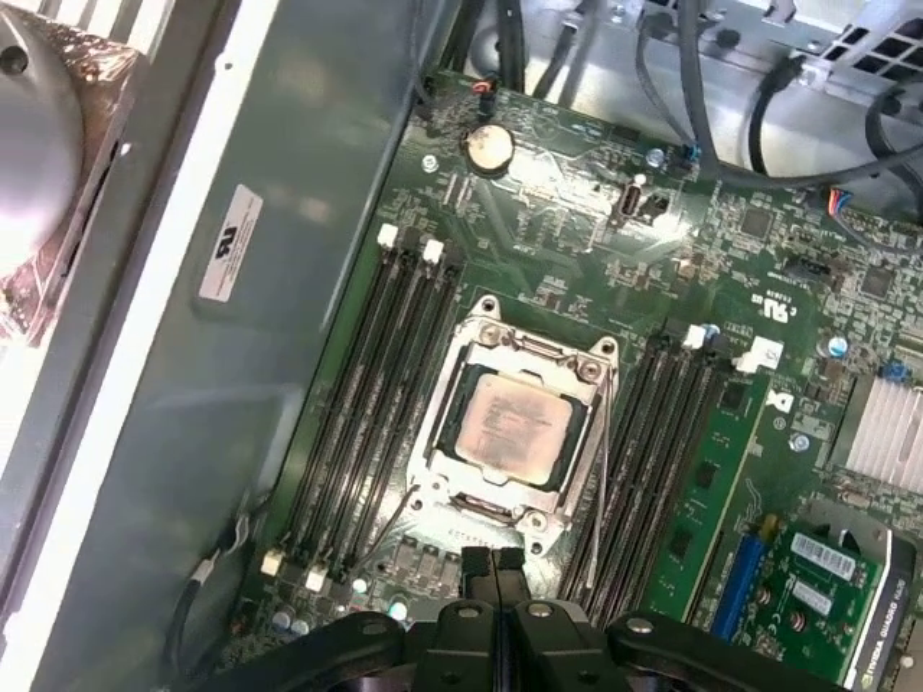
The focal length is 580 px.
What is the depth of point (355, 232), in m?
0.249
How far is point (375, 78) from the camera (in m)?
0.207
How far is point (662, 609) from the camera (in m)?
0.229
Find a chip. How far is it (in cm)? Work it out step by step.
Pixel: (514, 426)
Edge pixels: (466, 413), (562, 445)
Size in the image = sqrt((562 - 466)^2 + (445 - 413)^2) = 101 px
Actual size ≈ 4.3 cm
Depth = focal length * actual size / size in the image = 580 * 4.3 / 101 = 24.7 cm
